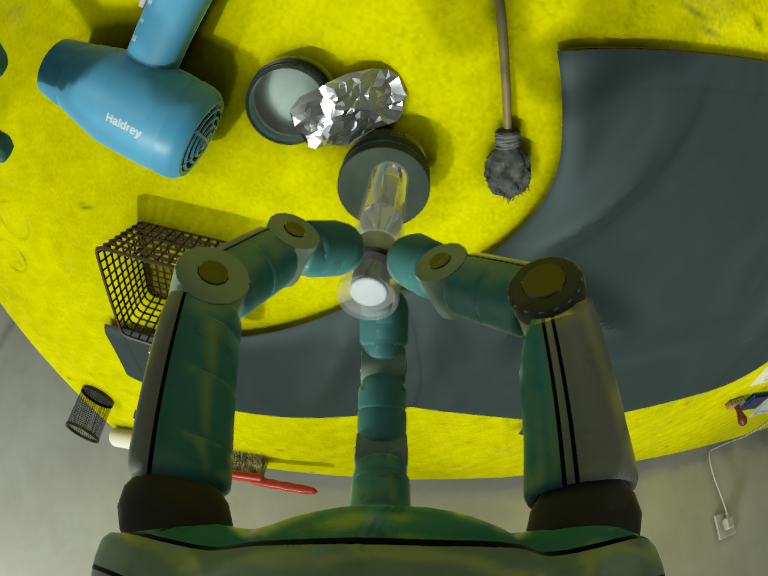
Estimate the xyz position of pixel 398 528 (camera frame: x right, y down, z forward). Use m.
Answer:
(0.001, 0.020, 0.028)

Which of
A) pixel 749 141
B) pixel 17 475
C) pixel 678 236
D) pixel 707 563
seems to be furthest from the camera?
pixel 17 475

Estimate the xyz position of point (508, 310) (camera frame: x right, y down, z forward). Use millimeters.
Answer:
(28, 5, 84)

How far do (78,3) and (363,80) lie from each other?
0.831ft

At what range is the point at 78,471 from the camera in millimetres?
803

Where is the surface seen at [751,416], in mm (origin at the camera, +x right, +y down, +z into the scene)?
(1032, 361, 676)

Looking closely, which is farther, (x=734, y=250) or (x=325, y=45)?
(x=734, y=250)

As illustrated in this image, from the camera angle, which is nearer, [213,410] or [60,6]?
[213,410]

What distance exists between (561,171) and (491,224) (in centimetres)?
8.0

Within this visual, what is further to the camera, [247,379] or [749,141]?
[247,379]

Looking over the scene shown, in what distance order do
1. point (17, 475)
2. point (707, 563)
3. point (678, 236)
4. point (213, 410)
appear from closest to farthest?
point (213, 410)
point (678, 236)
point (707, 563)
point (17, 475)

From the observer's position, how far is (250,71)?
0.235 metres

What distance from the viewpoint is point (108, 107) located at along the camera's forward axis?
18.0 centimetres

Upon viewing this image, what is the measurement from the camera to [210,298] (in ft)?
0.239

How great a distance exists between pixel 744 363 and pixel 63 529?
1.671m

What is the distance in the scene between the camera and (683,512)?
0.733 meters

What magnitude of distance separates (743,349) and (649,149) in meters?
0.483

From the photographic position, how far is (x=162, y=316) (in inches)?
2.57

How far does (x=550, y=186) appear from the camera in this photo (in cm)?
29.3

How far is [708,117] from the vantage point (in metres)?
0.210

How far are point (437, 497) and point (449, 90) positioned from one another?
905 mm

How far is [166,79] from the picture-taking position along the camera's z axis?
0.631 ft

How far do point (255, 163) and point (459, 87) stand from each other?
0.558 ft
